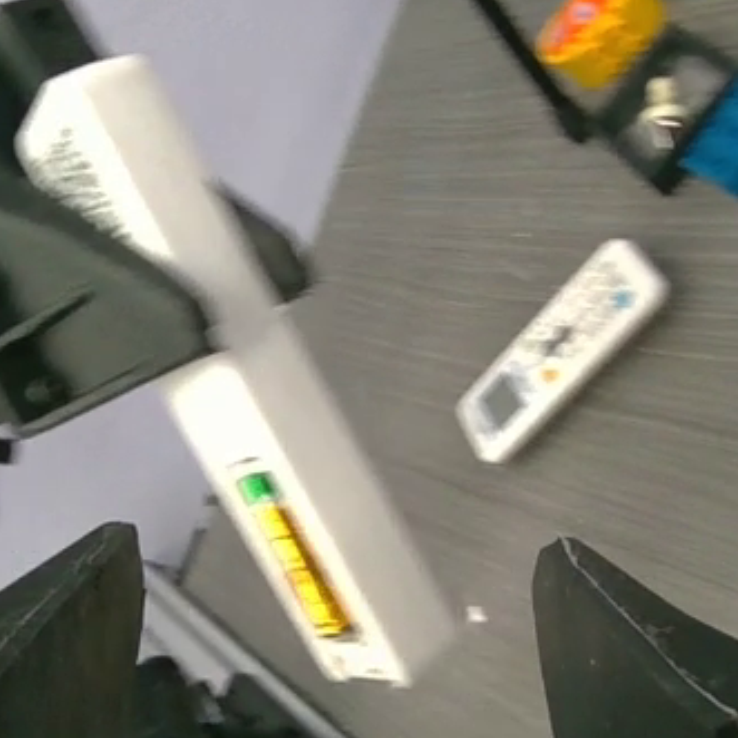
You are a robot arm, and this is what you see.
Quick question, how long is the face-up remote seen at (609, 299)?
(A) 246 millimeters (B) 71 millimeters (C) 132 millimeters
(C) 132 millimeters
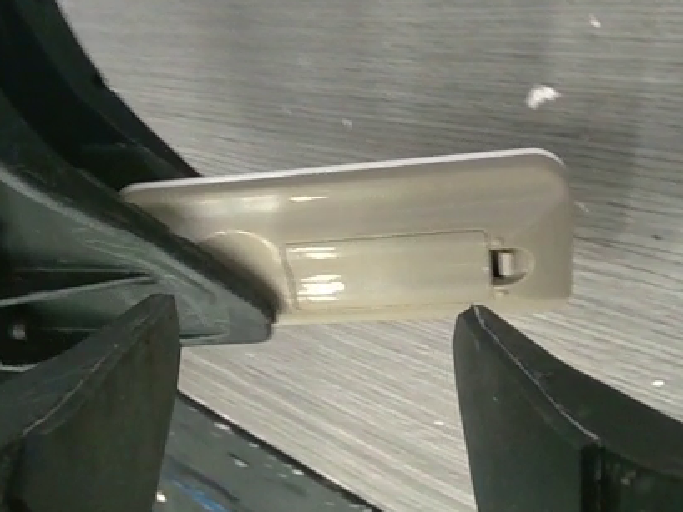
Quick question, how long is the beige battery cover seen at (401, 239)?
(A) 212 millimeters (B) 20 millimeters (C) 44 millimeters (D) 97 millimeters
(D) 97 millimeters
